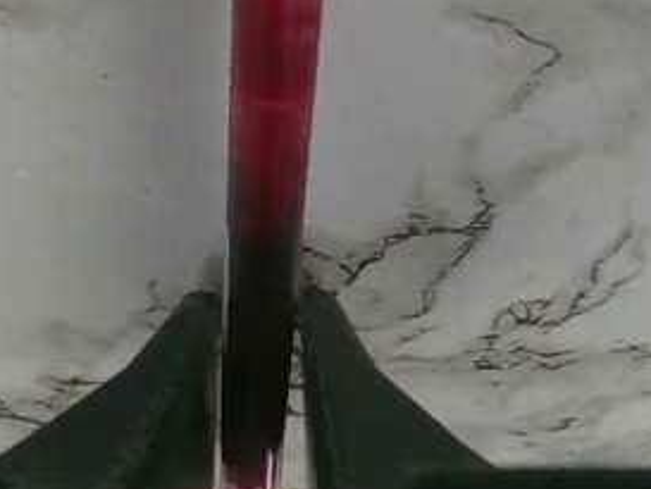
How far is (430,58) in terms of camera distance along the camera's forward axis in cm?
13.0

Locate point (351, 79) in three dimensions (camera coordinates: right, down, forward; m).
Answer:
(0.004, -0.023, 0.131)

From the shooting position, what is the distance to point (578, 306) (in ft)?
0.52

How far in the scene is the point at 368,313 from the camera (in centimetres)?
15.6

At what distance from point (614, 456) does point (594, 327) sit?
0.04m

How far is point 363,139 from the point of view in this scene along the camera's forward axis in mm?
137

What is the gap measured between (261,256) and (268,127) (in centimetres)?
1.8

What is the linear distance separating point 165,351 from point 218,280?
3.5 centimetres

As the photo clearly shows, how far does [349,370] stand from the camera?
108 millimetres

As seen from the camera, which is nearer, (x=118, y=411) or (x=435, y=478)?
(x=435, y=478)

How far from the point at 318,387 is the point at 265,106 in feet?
0.10

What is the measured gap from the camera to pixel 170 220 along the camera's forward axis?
14.2cm

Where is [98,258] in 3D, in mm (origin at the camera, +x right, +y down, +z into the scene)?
(-35, 2, 145)

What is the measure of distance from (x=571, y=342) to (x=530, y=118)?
46 millimetres

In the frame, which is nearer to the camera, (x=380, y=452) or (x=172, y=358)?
(x=380, y=452)

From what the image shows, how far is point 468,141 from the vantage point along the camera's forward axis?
13.8 cm

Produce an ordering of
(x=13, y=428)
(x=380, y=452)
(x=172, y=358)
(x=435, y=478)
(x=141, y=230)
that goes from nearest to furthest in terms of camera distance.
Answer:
1. (x=435, y=478)
2. (x=380, y=452)
3. (x=172, y=358)
4. (x=141, y=230)
5. (x=13, y=428)

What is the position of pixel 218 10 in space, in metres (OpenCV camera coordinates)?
(-0.014, -0.031, 0.123)

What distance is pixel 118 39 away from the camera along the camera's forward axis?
4.89 inches

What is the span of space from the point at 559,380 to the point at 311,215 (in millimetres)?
58

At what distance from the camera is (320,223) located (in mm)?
145

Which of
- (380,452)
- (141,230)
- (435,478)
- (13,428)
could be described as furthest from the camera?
(13,428)
